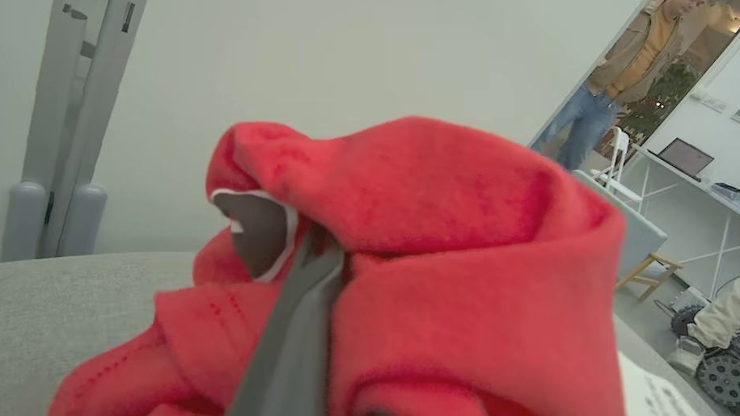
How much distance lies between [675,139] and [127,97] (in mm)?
4007

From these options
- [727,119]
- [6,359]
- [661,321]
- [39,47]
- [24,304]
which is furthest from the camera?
[727,119]

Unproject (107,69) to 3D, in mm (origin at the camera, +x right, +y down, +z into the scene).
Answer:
(-319, -167, 441)

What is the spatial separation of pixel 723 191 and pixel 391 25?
3517 mm

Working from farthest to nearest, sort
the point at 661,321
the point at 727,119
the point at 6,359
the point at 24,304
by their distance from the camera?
1. the point at 727,119
2. the point at 661,321
3. the point at 24,304
4. the point at 6,359

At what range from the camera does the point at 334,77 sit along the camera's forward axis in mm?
625

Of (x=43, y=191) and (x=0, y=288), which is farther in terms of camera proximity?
(x=43, y=191)

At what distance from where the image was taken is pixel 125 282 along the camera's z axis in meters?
0.31

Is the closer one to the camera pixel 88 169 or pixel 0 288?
pixel 0 288

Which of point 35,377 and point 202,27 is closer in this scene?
point 35,377

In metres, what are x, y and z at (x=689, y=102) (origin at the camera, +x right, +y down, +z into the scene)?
(2.554, -0.851, 3.292)

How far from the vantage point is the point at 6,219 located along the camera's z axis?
483mm

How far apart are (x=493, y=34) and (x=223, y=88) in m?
0.52

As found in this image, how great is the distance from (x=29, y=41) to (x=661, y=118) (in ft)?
13.53

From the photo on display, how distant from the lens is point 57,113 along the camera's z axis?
0.44 metres

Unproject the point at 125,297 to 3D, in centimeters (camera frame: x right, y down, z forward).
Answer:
(-18.6, 6.9, 29.3)

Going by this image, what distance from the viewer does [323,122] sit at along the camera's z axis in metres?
0.68

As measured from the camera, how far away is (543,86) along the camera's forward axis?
3.168 feet

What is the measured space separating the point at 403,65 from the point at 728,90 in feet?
12.03

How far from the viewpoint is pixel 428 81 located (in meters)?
0.74

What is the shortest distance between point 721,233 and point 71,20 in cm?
394.3

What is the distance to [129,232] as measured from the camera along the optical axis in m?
0.62

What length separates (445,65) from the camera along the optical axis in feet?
2.42
